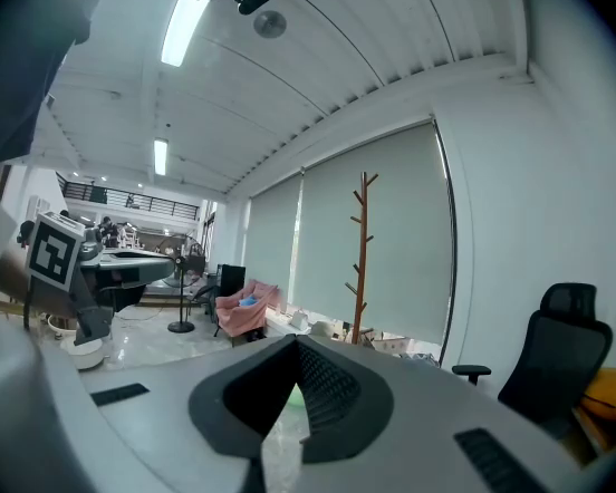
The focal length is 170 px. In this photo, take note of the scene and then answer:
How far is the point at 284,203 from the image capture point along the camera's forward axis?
2881 millimetres

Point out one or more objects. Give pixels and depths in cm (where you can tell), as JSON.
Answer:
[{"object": "office chair", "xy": [557, 355]}, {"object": "pink-draped chair", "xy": [247, 309], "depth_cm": 201.6}, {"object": "coat stand", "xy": [362, 254], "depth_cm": 92.7}]

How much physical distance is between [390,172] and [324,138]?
1.006 meters

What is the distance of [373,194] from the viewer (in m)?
1.710

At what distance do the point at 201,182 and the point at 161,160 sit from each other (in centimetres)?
179.9

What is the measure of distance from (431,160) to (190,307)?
477.2cm

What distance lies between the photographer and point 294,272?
241.6 cm

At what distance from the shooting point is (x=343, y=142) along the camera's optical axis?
1975mm

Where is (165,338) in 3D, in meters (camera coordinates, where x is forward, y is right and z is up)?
(1.716, -2.013, -1.297)

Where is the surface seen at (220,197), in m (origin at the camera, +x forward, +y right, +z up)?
(4.597, -2.613, 1.494)

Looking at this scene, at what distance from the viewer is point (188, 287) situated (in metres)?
3.538

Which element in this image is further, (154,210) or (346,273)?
(154,210)

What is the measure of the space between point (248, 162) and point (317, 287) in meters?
2.794

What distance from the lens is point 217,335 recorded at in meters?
2.265

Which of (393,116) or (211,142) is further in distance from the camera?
(211,142)

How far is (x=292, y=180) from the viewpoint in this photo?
2.795 metres

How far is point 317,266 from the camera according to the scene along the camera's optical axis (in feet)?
6.954

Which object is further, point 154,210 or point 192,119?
point 154,210
